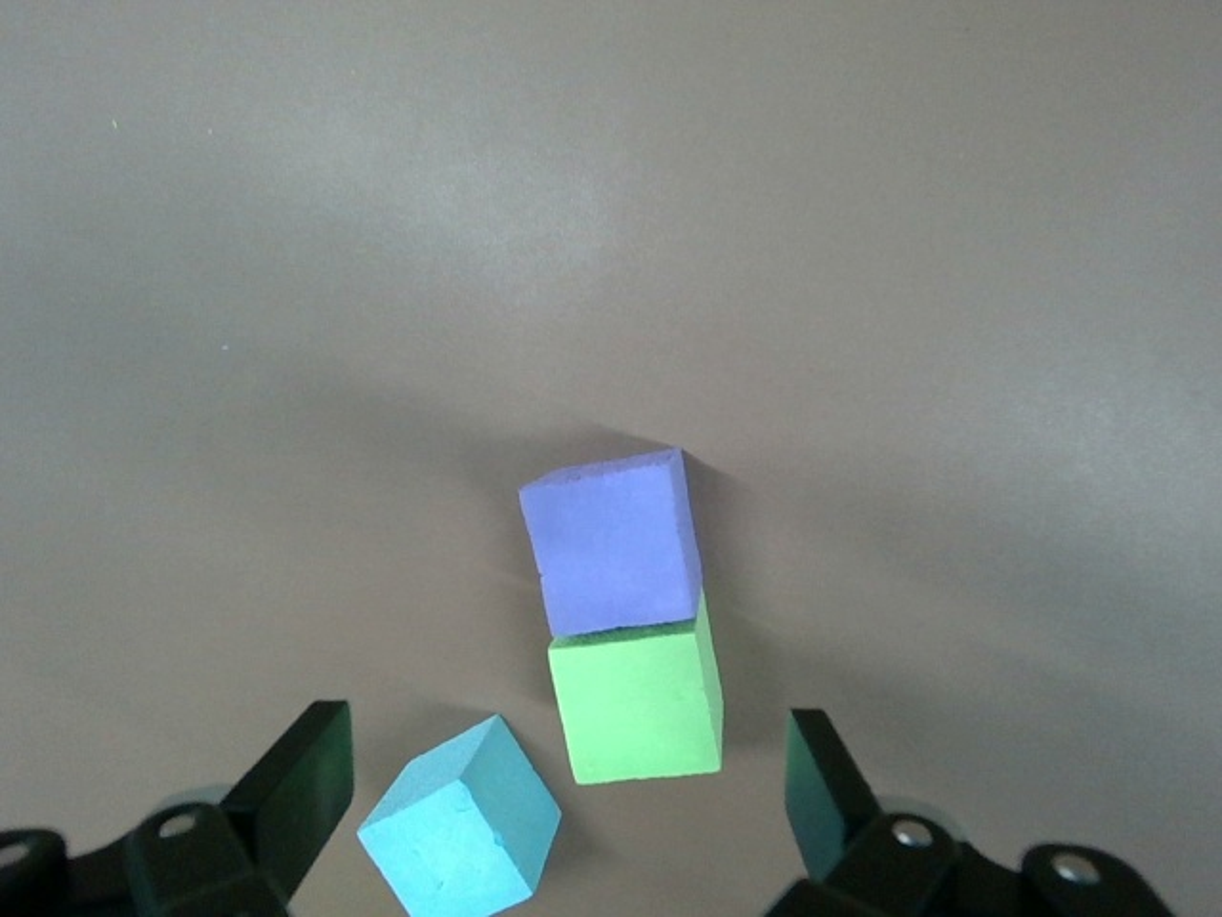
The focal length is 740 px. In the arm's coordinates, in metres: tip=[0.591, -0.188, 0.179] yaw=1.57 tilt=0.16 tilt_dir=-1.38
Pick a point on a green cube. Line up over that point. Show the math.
Green cube: pixel (638, 688)
Where the gripper would land: (640, 588)
Gap right in the image: about -0.002 m
Gap up in the image: about -0.041 m
Image right, in the arm's axes = (cos(yaw), sin(yaw)) = (cos(1.57), sin(1.57)) = (0.001, 1.000)
Image up, in the arm's axes = (-sin(yaw), cos(yaw)) = (-1.000, 0.001)
Move = gap right * image right + gap up * image up = -0.002 * (0.001, 1.000) + (-0.041) * (-1.000, 0.001) = (0.041, -0.002) m
New position = tip + move = (0.591, -0.188) + (0.041, -0.002) = (0.632, -0.190) m
Distance to move = sqrt(0.041^2 + (-0.002)^2) = 0.041 m
Already lined up (within 0.02 m)? 0.041 >= 0.02, so no
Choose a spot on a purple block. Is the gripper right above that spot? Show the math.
Purple block: pixel (608, 524)
Where the gripper would land: (640, 588)
Gap right in the image: about -0.012 m
Gap up in the image: about 0.025 m
Image right, in the arm's axes = (cos(yaw), sin(yaw)) = (cos(1.57), sin(1.57)) = (0.001, 1.000)
Image up, in the arm's axes = (-sin(yaw), cos(yaw)) = (-1.000, 0.001)
Move = gap right * image right + gap up * image up = -0.012 * (0.001, 1.000) + 0.025 * (-1.000, 0.001) = (-0.025, -0.012) m
New position = tip + move = (0.591, -0.188) + (-0.025, -0.012) = (0.566, -0.200) m
Distance to move = sqrt((-0.025)^2 + (-0.012)^2) = 0.028 m
Lined up (within 0.02 m)? 0.028 >= 0.02, so no
